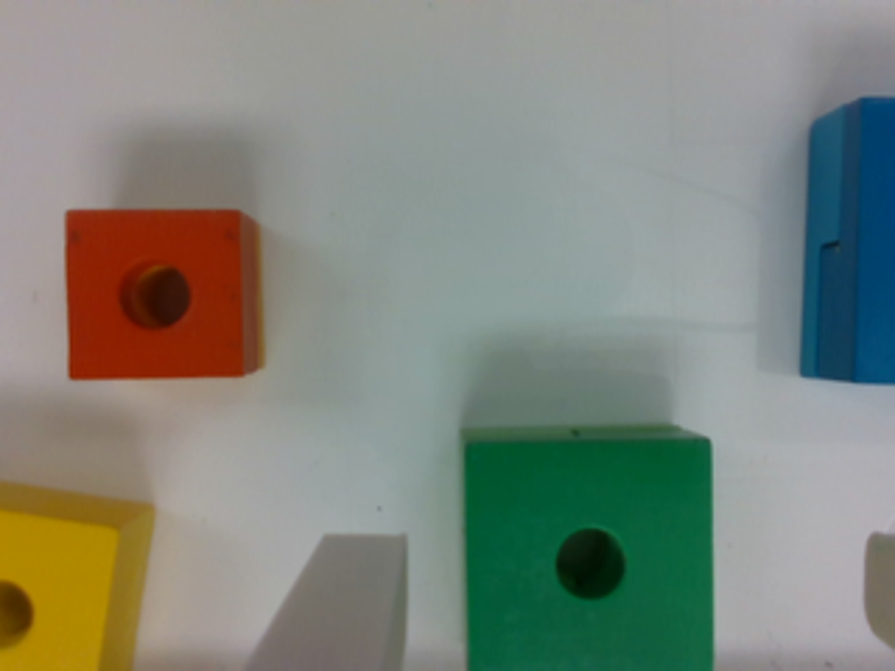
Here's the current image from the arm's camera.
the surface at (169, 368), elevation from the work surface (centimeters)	2.9
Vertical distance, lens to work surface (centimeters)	23.4
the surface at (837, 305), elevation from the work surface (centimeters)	1.7
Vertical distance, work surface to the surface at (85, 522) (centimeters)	2.7
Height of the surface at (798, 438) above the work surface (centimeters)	0.0
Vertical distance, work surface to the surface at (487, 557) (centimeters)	2.7
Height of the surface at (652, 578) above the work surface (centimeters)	2.8
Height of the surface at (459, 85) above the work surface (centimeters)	0.0
